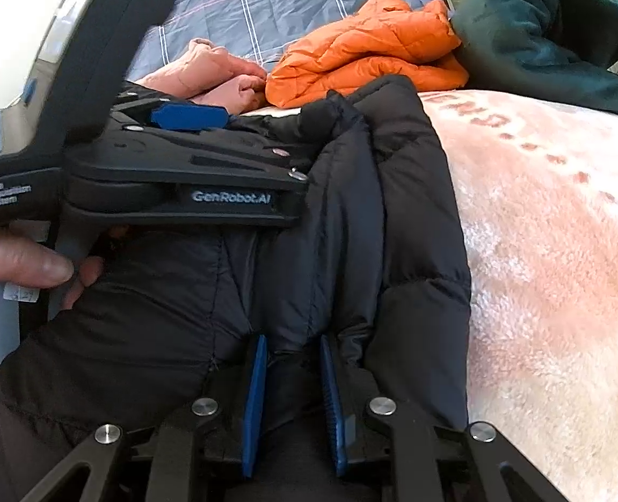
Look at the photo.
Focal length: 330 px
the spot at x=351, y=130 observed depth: 15 centimeters
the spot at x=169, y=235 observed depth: 12 centimeters
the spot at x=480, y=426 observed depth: 6 centimeters
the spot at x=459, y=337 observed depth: 10 centimeters
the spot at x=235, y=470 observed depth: 6 centimeters
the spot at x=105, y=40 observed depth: 6 centimeters
